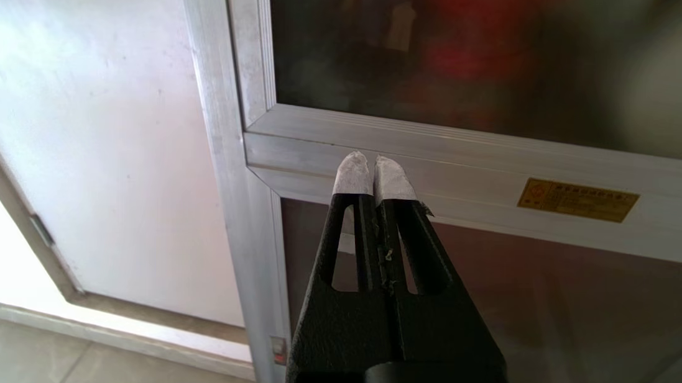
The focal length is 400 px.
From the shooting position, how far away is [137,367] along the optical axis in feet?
3.792

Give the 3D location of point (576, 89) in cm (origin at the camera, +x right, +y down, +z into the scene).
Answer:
(17.6, -7.6, 30.2)

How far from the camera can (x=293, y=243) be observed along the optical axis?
0.465m

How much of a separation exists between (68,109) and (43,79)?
5.9cm

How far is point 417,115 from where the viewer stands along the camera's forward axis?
1.102ft

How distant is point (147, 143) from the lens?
707mm

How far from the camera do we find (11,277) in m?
1.079

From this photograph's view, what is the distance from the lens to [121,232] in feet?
2.930

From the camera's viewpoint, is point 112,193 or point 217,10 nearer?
point 217,10

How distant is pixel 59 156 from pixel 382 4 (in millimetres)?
756

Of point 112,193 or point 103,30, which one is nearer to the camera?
point 103,30

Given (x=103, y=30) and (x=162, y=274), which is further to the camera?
(x=162, y=274)

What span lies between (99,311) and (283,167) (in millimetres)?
984

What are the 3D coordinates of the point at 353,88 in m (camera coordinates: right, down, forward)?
(0.010, -0.085, 0.332)

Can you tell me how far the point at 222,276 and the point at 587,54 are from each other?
32.54 inches

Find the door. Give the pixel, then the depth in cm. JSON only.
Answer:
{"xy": [496, 53], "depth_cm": 29.7}

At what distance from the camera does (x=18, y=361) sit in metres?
1.152

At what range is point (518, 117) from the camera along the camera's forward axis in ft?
1.052
